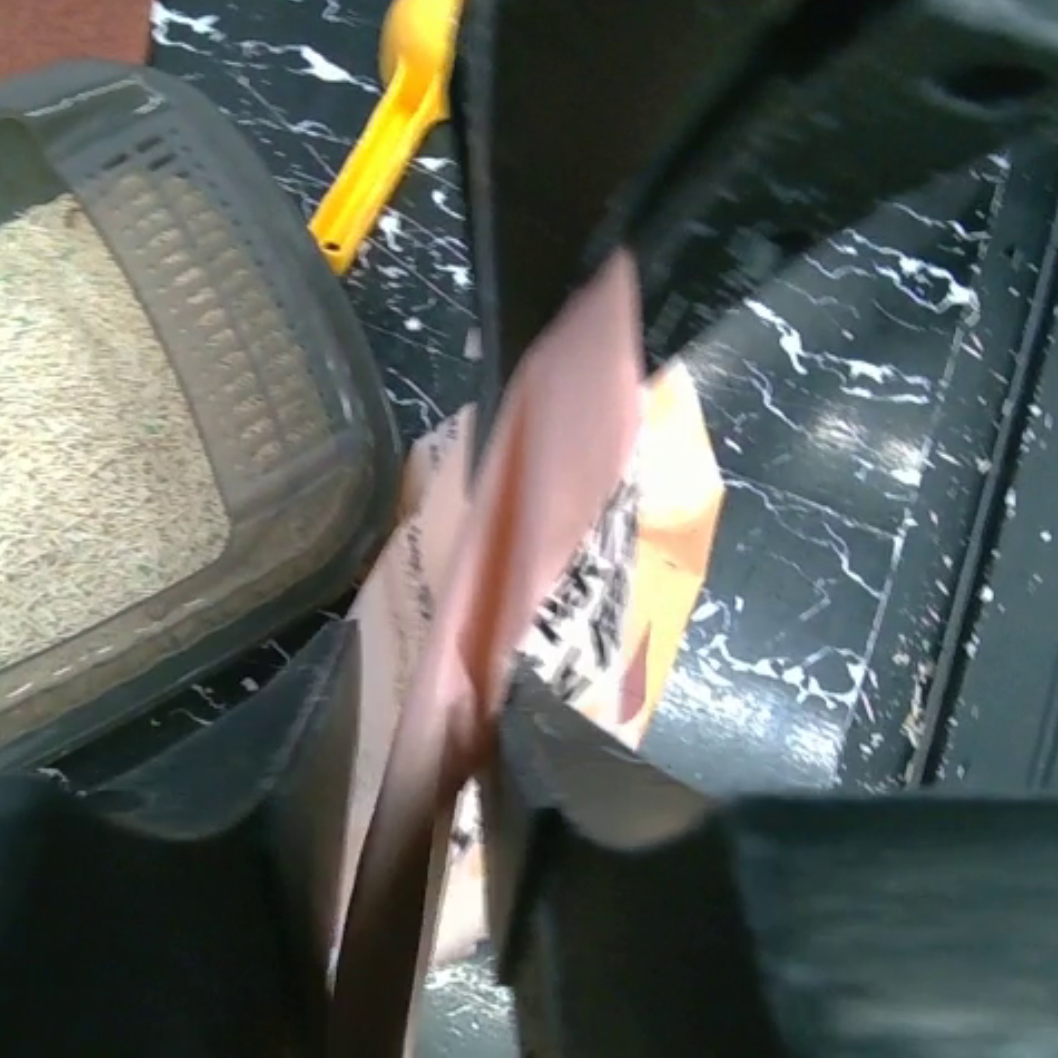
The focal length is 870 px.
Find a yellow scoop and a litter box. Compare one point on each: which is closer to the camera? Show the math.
Yellow scoop: at (422, 23), depth ≈ 42.3 cm
Litter box: at (50, 424), depth ≈ 38.1 cm
Comparison: 38.1 < 42.3
Closer to the camera: litter box
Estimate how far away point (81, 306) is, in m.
0.397
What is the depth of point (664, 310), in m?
0.113
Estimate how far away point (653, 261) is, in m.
0.105
